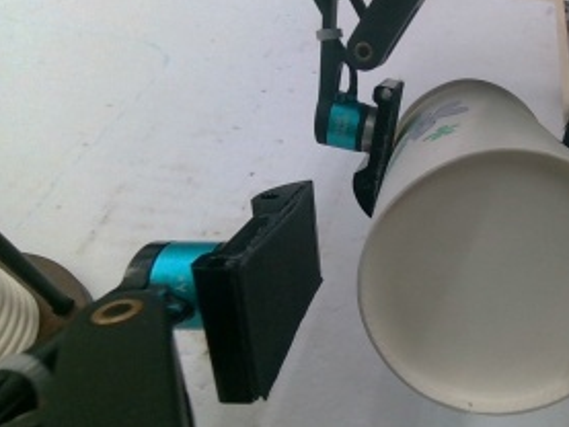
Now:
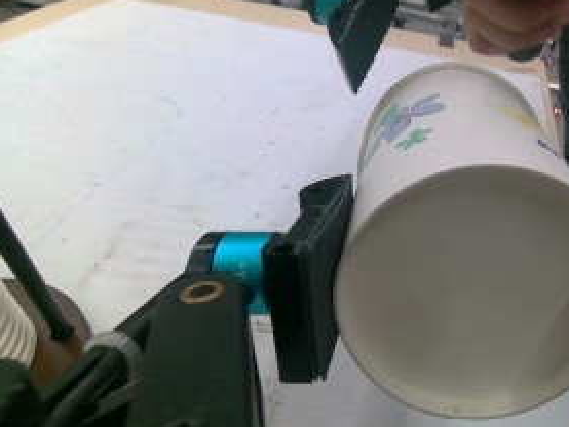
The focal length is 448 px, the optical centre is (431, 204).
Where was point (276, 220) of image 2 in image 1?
[271, 179]
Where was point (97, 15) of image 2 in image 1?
out of view
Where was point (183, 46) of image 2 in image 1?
out of view
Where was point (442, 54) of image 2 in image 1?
out of view
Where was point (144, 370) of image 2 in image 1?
on the gripper
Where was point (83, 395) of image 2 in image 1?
on the gripper
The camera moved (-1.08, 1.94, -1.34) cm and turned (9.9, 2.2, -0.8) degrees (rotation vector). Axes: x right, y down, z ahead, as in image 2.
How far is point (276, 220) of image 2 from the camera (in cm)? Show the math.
Same point in image 1: (271, 179)
Lens distortion: small
With the camera's turn undone = (271, 179) rotated by (-9.9, -2.2, 0.8) degrees = (250, 254)
Shift in y = 254 − 220 = 34 px
Pixels from centre = 254 − 204 = 50 px
Depth = (focal length × move down − pixels from centre × move ahead) / shift = (448 × 1.94 − 50 × (-1.34)) / 34 = (869.12 − (-67)) / 34 = 936.12 / 34 = 27.5 cm
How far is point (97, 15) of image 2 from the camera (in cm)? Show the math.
Same point in image 1: out of view, so can't triangulate
Depth ≈ 47.0 cm
